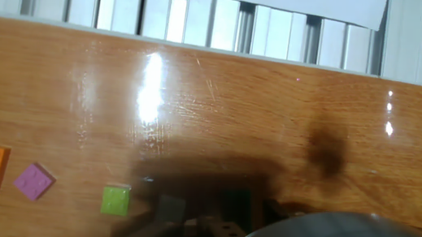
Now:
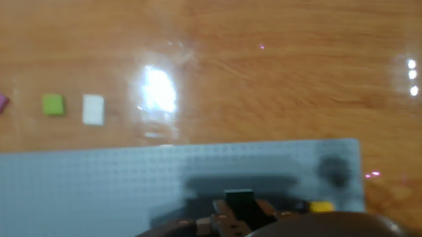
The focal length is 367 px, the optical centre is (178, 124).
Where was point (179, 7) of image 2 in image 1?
[300, 98]
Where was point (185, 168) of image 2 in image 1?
out of view
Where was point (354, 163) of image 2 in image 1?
out of view
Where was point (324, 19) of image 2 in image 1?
out of view
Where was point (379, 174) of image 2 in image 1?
out of view
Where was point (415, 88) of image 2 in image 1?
out of view
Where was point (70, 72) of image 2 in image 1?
[143, 157]
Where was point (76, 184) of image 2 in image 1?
out of view
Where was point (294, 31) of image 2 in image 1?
out of view
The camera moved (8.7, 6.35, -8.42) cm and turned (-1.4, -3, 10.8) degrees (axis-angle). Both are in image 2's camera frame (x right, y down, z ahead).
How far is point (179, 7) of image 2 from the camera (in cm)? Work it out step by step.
Same point in image 1: (300, 98)
Lens distortion: small
With the camera's turn undone = (300, 98) rotated by (1.4, 3, -10.8) degrees = (314, 64)
Shift in x = 314 - 179 = 135 px
Pixels from centre = 314 - 178 = 136 px
Depth = (focal length * move right - pixels from centre * move ahead) / shift = (367 * 8.7 - 136 * (-8.42)) / 135 = (3192.9 - (-1145.12)) / 135 = 4338.02 / 135 = 32.1 cm
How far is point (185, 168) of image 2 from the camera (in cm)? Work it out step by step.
Same point in image 1: out of view, so can't triangulate
Depth ≈ 31.7 cm
